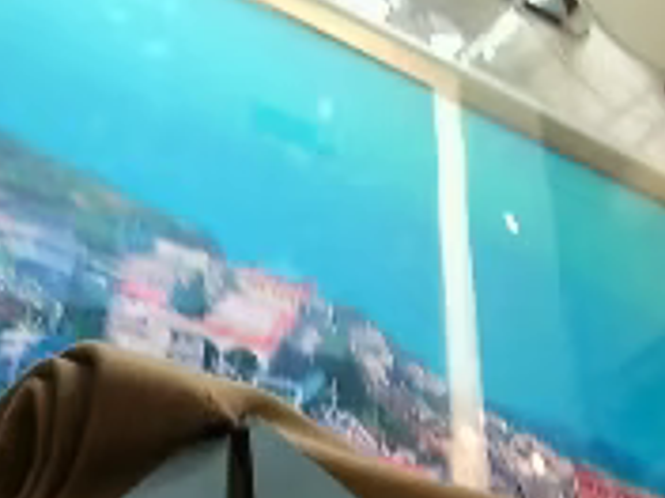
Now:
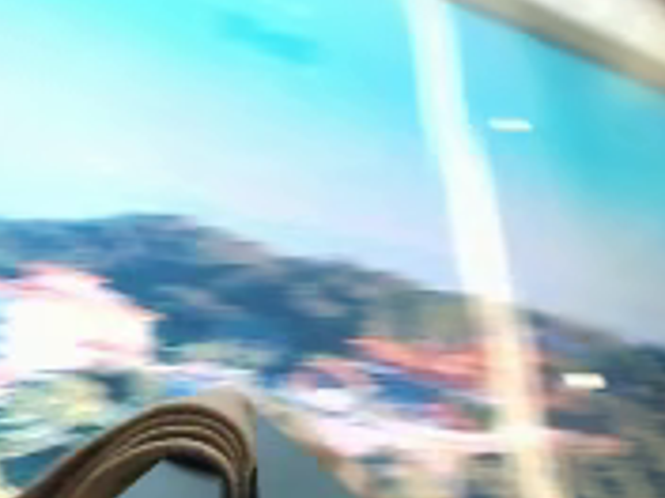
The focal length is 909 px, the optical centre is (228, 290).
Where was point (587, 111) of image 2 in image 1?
[594, 224]
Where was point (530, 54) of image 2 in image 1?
[541, 165]
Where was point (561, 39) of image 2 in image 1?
[570, 152]
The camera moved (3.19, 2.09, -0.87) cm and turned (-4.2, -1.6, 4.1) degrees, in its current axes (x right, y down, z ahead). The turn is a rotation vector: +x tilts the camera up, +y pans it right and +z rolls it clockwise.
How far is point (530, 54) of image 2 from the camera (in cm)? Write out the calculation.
Same point in image 1: (541, 165)
Lens distortion: small
Corrected for the turn = (541, 165) rotated by (4.2, 1.6, -4.1) degrees = (562, 71)
Parallax in x = 562 - 530 = 32 px
Pixels from centre = 562 - 228 = 334 px
Depth = (focal length · move right - pixels from centre · move ahead) / parallax = (909 · 3.19 - 334 · (-0.87)) / 32 = (2899.71 - (-290.58)) / 32 = 3190.29 / 32 = 99.7 cm
